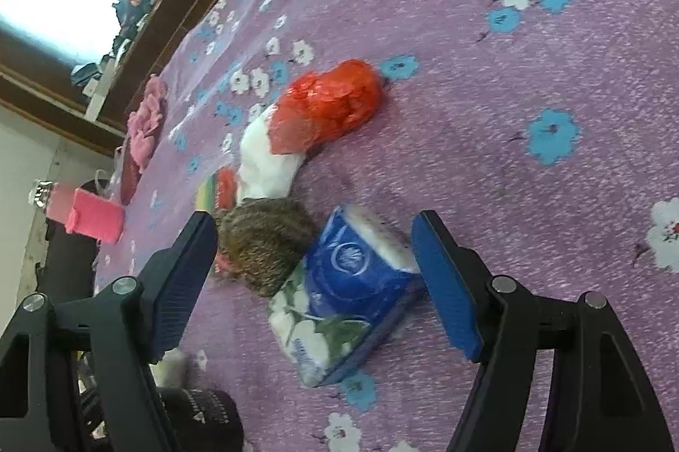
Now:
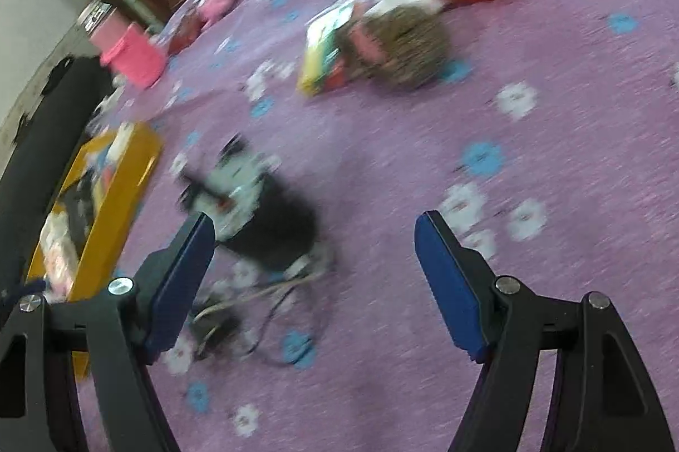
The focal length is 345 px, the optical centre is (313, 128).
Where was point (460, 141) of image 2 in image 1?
hidden
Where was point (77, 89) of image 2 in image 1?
hidden
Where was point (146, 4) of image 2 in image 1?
[108, 123]
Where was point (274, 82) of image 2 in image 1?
hidden
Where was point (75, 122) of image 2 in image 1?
[85, 257]
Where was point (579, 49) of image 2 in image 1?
[475, 212]
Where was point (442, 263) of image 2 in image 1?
on the gripper
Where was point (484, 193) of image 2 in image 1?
[359, 426]
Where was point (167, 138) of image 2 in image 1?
hidden
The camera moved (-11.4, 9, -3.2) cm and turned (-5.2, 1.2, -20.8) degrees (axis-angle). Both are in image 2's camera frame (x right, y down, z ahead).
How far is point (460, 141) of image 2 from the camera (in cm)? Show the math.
Match in image 1: hidden, so can't triangulate
Depth ≈ 18.0 cm
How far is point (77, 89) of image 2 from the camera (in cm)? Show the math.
Match in image 1: hidden, so can't triangulate
Depth ≈ 128.8 cm
